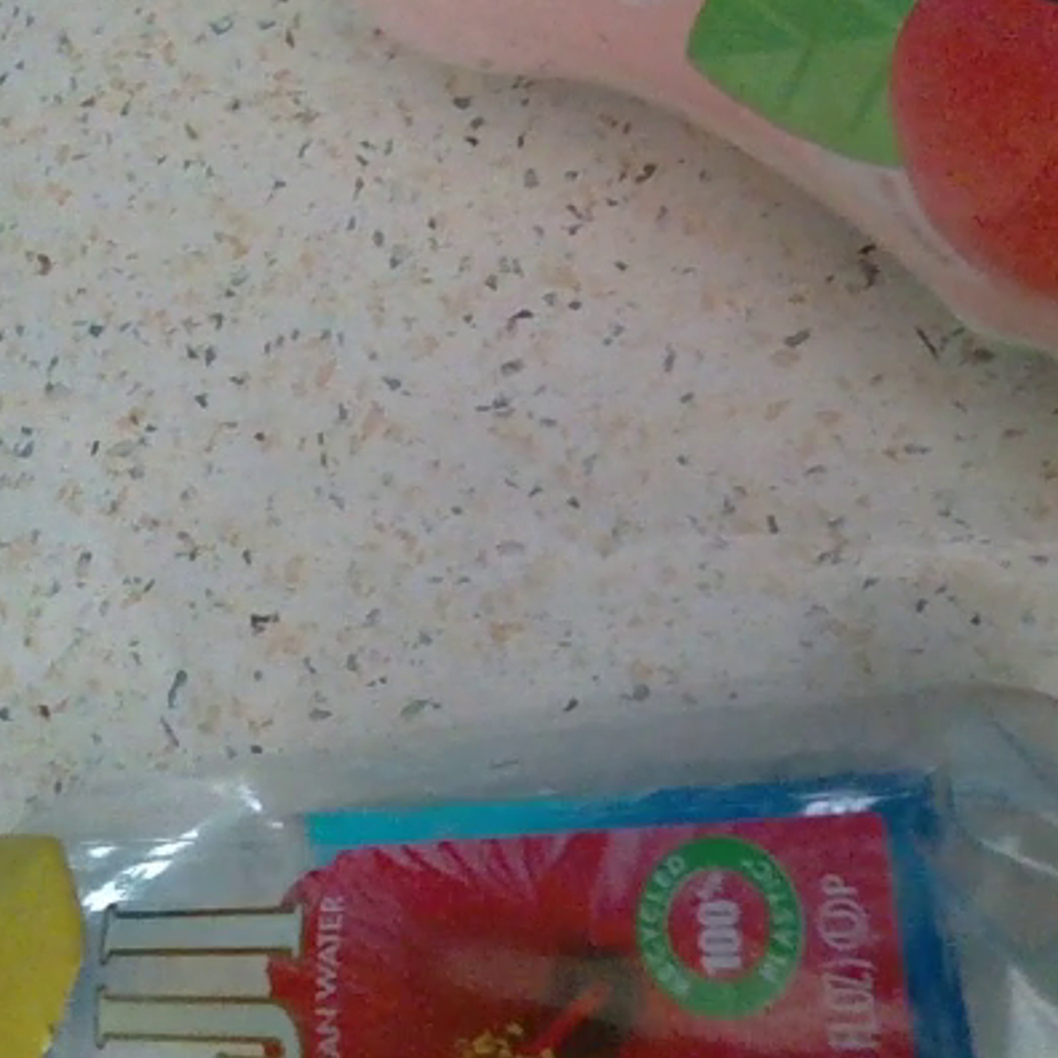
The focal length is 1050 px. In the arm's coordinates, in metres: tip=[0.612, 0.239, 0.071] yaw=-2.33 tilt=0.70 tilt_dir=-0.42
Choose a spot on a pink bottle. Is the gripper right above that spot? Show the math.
Pink bottle: at (1000, 86)
Spot straight below the gripper: (681, 831)
Gap right in the picture ≈ 0.038 m
Gap up in the picture ≈ 0.065 m
Picture right, in the arm's axes = (cos(yaw), sin(yaw)) = (cos(-2.33), sin(-2.33)) = (-0.688, -0.725)
Picture up, in the arm's axes = (-sin(yaw), cos(yaw)) = (0.725, -0.688)
Move = gap right * picture right + gap up * picture up = 0.038 * (-0.688, -0.725) + 0.065 * (0.725, -0.688) = (0.021, -0.072) m
Target = tip + move = (0.612, 0.239) + (0.021, -0.072) = (0.633, 0.167) m
Distance to move = sqrt(0.021^2 + (-0.072)^2) = 0.075 m
Lined up (within 0.02 m)? 0.075 >= 0.02, so no
